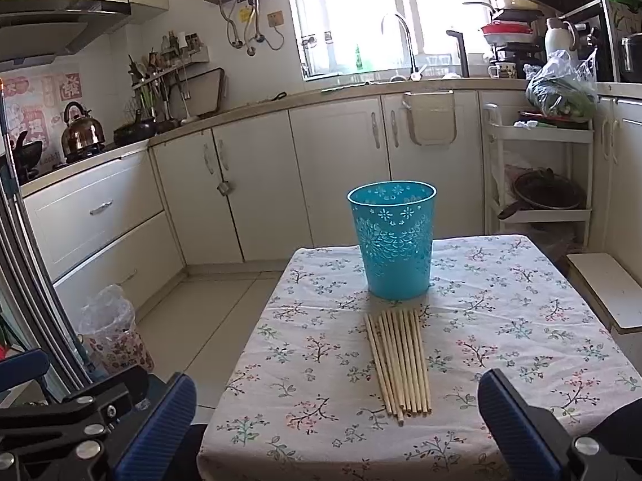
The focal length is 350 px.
The distance from the camera to the kettle seen at (84, 134) comes out to 124.1 cm.
The teal basket is roughly 10.7 cm across.
The distance from the kettle seen at (84, 134) to the chopstick seen at (395, 332) is 170.4 cm.
The chopstick seen at (395, 332) lies at roughly 46.1 cm from the camera.
The camera sees the teal basket at a depth of 45.6 cm.
